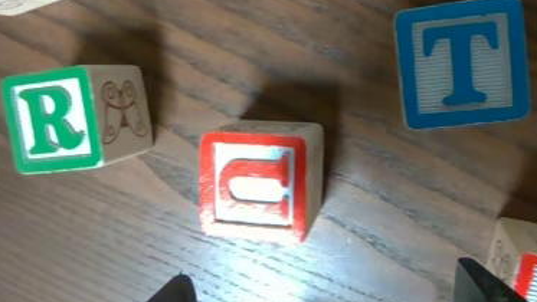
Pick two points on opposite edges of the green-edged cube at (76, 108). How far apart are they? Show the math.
Actual size ≈ 2.9 cm
Edges: (70, 68), (86, 169)
Size in the image = √((86 - 70)² + (169 - 68)²) = 102 px
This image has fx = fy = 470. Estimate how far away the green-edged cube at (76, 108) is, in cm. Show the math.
Distance from the camera = focal length · actual size / size in the image = 470 · 2.9 / 102 = 13.4 cm
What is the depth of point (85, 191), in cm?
17.1
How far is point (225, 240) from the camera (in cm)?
16.4
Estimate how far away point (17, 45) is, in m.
0.168
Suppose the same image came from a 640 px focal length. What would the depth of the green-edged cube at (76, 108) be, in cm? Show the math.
Distance from the camera = focal length · actual size / size in the image = 640 · 2.9 / 102 = 18.2 cm
